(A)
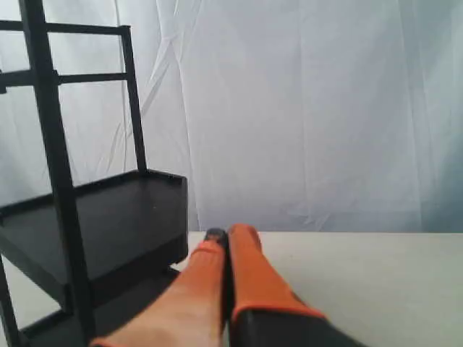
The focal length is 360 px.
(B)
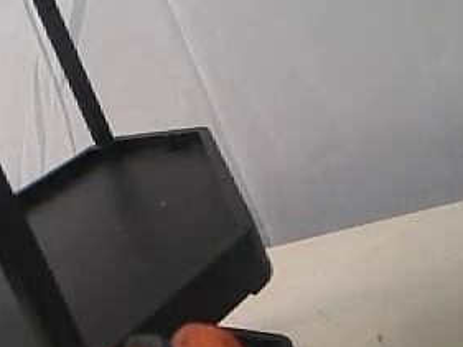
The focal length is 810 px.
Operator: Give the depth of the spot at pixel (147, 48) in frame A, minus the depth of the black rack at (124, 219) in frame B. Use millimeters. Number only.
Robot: 335
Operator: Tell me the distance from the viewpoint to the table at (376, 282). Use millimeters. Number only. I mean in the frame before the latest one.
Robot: 515
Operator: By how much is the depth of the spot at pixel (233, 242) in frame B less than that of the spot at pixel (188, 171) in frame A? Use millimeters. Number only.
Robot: 468
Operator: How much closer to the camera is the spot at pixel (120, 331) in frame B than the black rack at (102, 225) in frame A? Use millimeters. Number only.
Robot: 81
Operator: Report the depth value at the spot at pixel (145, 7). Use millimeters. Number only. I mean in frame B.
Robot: 742
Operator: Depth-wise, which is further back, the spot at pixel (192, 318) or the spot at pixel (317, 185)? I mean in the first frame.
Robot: spot at pixel (317, 185)
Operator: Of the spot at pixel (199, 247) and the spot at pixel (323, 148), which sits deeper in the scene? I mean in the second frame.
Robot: spot at pixel (323, 148)
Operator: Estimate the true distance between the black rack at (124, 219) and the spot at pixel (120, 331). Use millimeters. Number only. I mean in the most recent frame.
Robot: 127
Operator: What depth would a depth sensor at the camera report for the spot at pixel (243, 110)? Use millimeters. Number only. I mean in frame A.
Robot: 723
